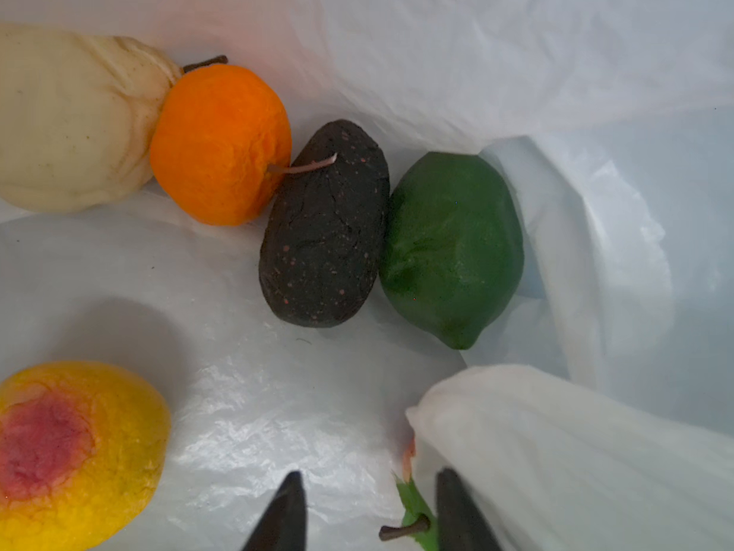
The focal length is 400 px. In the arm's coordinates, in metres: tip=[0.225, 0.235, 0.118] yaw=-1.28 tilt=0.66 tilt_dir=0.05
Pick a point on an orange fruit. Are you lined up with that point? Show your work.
Orange fruit: at (219, 144)
Going straight down, the gripper lands at: (328, 408)
Error right in the picture ≈ -0.046 m
Error up in the picture ≈ 0.100 m
Picture right, in the arm's axes = (cos(yaw), sin(yaw)) = (cos(-1.28), sin(-1.28)) = (0.287, -0.958)
Picture up, in the arm's axes = (-sin(yaw), cos(yaw)) = (0.958, 0.287)
Move = error right × picture right + error up × picture up = -0.046 × (0.287, -0.958) + 0.100 × (0.958, 0.287) = (0.083, 0.073) m
Goal = tip + move = (0.225, 0.235) + (0.083, 0.073) = (0.308, 0.308) m
Distance to move = √(0.083² + 0.073²) = 0.111 m
Lined up (within 0.02 m)? 0.111 ≥ 0.02, so no
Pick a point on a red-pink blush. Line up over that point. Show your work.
Red-pink blush: at (53, 463)
Going straight down, the gripper lands at: (328, 408)
Error right in the picture ≈ -0.092 m
Error up in the picture ≈ -0.004 m
Picture right, in the arm's axes = (cos(yaw), sin(yaw)) = (cos(-1.28), sin(-1.28)) = (0.287, -0.958)
Picture up, in the arm's axes = (-sin(yaw), cos(yaw)) = (0.958, 0.287)
Move = error right × picture right + error up × picture up = -0.092 × (0.287, -0.958) + (-0.004) × (0.958, 0.287) = (-0.030, 0.087) m
Goal = tip + move = (0.225, 0.235) + (-0.030, 0.087) = (0.195, 0.322) m
Distance to move = √((-0.030)² + 0.087²) = 0.092 m
Lined up to begin with (within 0.02 m)? 0.092 ≥ 0.02, so no
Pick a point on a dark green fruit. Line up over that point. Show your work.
Dark green fruit: at (453, 246)
Going straight down, the gripper lands at: (328, 408)
Error right in the picture ≈ 0.045 m
Error up in the picture ≈ 0.066 m
Picture right, in the arm's axes = (cos(yaw), sin(yaw)) = (cos(-1.28), sin(-1.28)) = (0.287, -0.958)
Picture up, in the arm's axes = (-sin(yaw), cos(yaw)) = (0.958, 0.287)
Move = error right × picture right + error up × picture up = 0.045 × (0.287, -0.958) + 0.066 × (0.958, 0.287) = (0.076, -0.024) m
Goal = tip + move = (0.225, 0.235) + (0.076, -0.024) = (0.301, 0.211) m
Distance to move = √(0.076² + (-0.024)²) = 0.080 m
Lined up to begin with (within 0.02 m)? 0.080 ≥ 0.02, so no
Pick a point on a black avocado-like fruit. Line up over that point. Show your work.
Black avocado-like fruit: at (324, 226)
Going straight down, the gripper lands at: (328, 408)
Error right in the picture ≈ -0.006 m
Error up in the picture ≈ 0.073 m
Picture right, in the arm's axes = (cos(yaw), sin(yaw)) = (cos(-1.28), sin(-1.28)) = (0.287, -0.958)
Picture up, in the arm's axes = (-sin(yaw), cos(yaw)) = (0.958, 0.287)
Move = error right × picture right + error up × picture up = -0.006 × (0.287, -0.958) + 0.073 × (0.958, 0.287) = (0.068, 0.027) m
Goal = tip + move = (0.225, 0.235) + (0.068, 0.027) = (0.293, 0.262) m
Distance to move = √(0.068² + 0.027²) = 0.073 m
Lined up to begin with (within 0.02 m)? 0.073 ≥ 0.02, so no
